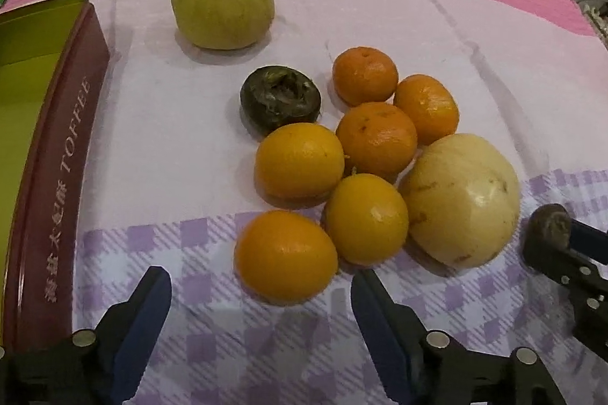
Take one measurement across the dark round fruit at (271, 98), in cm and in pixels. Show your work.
Physical span ≈ 4.1 cm
Opposite edges: (241, 106), (316, 87)
Apparent span = sqrt((316 - 241)^2 + (106 - 87)^2) = 77 px
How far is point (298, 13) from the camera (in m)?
0.23
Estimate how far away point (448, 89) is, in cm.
20.4
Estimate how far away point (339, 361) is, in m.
0.13
